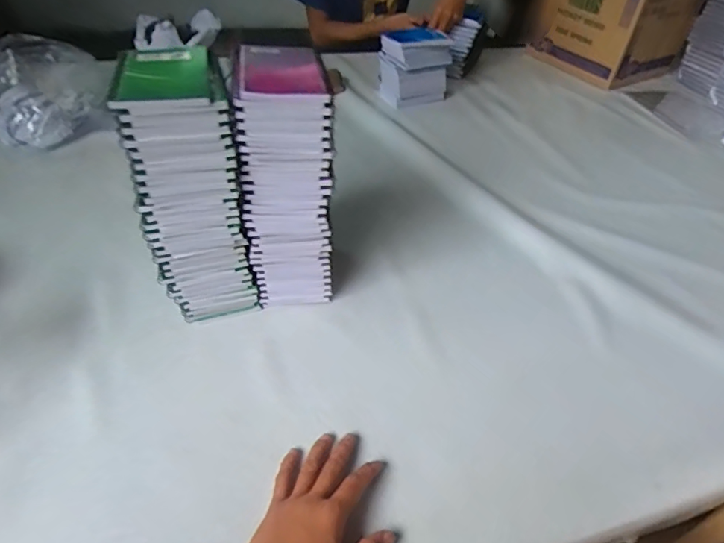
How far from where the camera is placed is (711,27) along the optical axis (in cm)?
118.1

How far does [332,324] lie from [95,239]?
428 millimetres

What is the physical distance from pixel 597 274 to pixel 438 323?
28.3cm

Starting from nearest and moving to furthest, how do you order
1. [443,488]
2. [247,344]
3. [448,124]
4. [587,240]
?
[443,488] < [247,344] < [587,240] < [448,124]

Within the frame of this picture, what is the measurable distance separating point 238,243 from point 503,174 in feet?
2.193

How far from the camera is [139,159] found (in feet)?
1.404

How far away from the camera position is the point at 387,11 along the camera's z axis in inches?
54.00

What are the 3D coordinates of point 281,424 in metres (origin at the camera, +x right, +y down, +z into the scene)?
(-0.084, 0.159, 0.491)

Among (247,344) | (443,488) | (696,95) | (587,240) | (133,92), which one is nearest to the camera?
(133,92)

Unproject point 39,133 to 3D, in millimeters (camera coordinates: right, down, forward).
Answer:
(-560, -239, 820)

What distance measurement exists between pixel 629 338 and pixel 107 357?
646 millimetres

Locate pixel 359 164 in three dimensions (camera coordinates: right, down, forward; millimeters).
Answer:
(-4, -175, 771)

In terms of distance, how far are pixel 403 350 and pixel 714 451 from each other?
34.1 centimetres

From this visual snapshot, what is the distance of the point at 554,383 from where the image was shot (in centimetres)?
56.1

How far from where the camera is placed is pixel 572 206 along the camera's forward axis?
2.952ft

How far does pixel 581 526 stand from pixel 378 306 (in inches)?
12.66

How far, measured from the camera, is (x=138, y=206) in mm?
454

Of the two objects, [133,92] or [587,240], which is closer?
[133,92]

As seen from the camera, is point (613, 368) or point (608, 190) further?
point (608, 190)

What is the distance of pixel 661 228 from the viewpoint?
867 mm

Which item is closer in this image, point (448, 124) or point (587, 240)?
point (587, 240)

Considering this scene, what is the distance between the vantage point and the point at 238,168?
0.468 metres

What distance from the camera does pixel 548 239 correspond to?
774 millimetres
